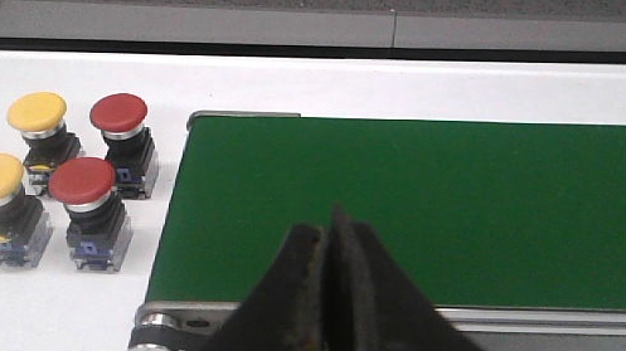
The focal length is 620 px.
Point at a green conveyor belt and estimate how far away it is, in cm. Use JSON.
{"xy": [498, 215], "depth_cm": 37.5}
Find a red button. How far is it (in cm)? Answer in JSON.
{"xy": [120, 112], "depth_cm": 43.2}
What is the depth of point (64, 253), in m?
0.432
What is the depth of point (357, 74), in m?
0.592
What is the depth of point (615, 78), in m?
0.598
